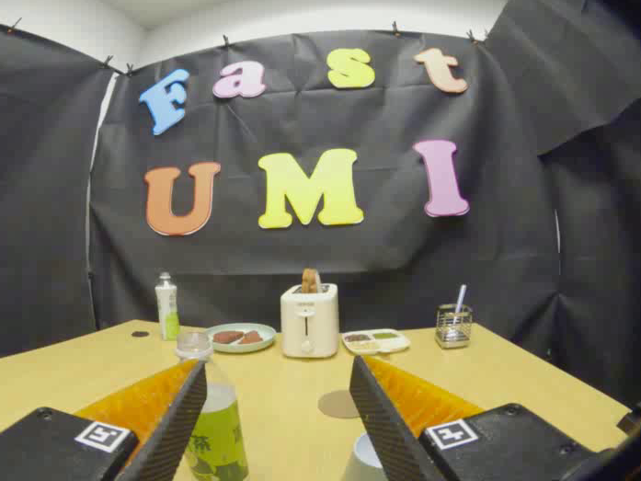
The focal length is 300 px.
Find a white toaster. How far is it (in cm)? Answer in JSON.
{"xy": [311, 337], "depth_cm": 60.7}
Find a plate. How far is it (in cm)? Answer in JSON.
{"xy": [261, 328], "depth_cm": 81.7}
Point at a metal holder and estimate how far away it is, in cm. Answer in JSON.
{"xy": [453, 322], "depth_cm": 58.2}
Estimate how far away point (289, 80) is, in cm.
98.0
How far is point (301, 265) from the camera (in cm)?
92.6
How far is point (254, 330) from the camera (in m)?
0.798
